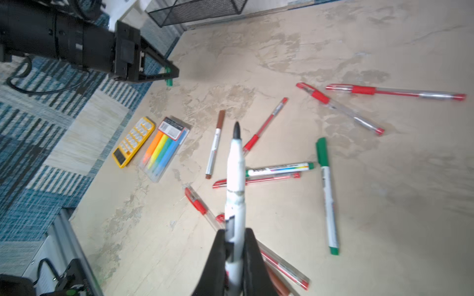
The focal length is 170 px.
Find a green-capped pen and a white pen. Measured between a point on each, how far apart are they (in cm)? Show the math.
Green-capped pen: at (321, 147), depth ≈ 24.9 cm
White pen: at (234, 213), depth ≈ 8.1 cm
Difference in the image plane ≈ 13.4 cm
Depth difference = 24.9 - 8.1 = 16.8 cm
Straight-line distance = sqrt(difference in the image plane^2 + depth difference^2) = sqrt(13.4^2 + 16.8^2) = 21.5 cm
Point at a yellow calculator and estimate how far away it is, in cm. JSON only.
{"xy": [130, 144], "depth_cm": 47.3}
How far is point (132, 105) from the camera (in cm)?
62.3
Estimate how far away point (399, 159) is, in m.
0.210
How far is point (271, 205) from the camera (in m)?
0.257
